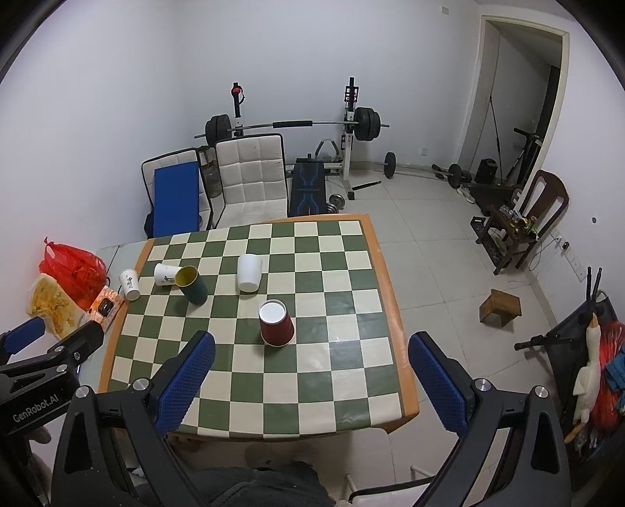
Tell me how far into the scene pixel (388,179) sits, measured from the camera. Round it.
102 in
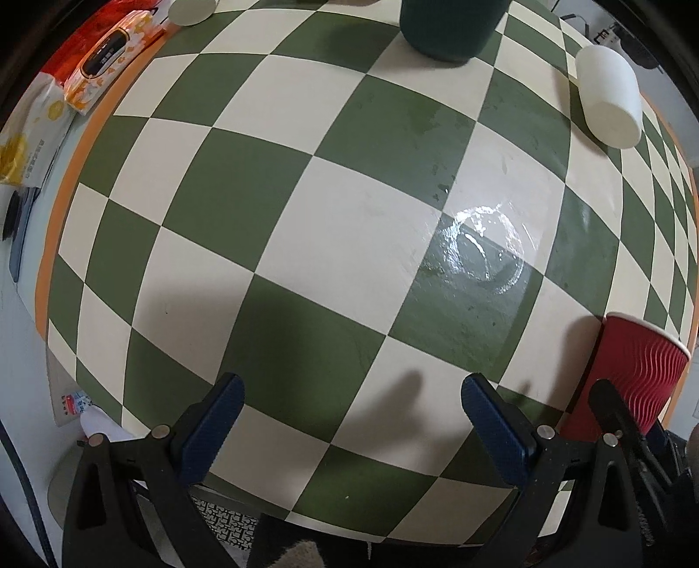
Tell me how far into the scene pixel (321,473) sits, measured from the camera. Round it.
6 in
